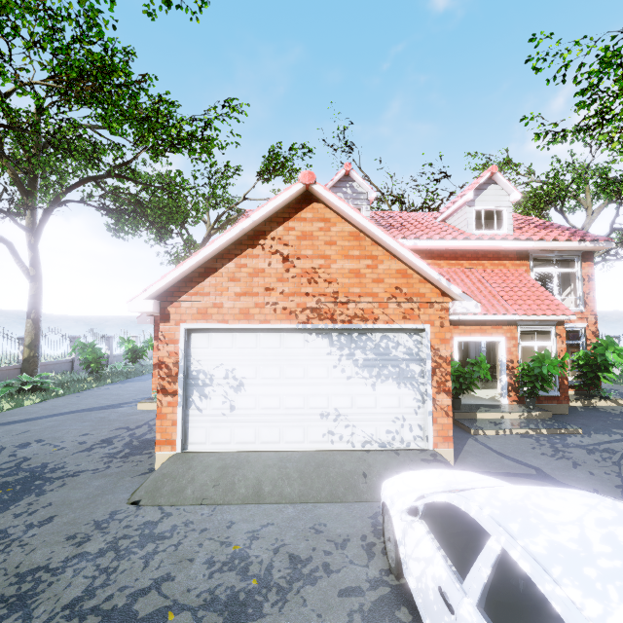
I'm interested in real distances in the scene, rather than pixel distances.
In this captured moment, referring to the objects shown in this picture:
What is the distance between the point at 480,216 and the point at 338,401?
1119cm

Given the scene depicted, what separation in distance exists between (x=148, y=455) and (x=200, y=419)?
5.83 feet

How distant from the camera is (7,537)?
413 cm

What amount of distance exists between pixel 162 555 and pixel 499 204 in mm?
15336

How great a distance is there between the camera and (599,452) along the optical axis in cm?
712

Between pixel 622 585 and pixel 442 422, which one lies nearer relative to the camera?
pixel 622 585

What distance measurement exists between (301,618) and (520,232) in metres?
15.1

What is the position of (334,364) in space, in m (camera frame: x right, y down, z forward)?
(0.48, 1.11, 6.54)

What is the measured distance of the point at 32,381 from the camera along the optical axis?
13.7 m

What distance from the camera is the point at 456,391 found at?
9695mm

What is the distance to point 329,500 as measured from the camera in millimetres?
5027

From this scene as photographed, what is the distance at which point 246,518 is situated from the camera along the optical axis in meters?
4.57

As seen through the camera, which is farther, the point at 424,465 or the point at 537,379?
the point at 537,379

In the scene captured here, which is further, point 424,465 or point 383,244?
point 383,244

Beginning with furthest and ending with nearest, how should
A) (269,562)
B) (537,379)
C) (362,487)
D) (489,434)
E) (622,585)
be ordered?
(537,379)
(489,434)
(362,487)
(269,562)
(622,585)

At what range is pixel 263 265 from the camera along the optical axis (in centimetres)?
652

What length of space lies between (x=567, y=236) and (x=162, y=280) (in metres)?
15.3

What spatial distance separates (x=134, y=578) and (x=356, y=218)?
6.34 meters

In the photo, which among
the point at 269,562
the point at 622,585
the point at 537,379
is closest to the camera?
the point at 622,585

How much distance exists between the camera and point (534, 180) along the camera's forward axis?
70.0ft

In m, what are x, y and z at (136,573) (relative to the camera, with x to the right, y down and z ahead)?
(-1.97, 2.96, 3.51)

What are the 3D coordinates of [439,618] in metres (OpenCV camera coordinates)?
(0.95, 2.27, 2.30)

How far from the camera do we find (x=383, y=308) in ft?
21.5
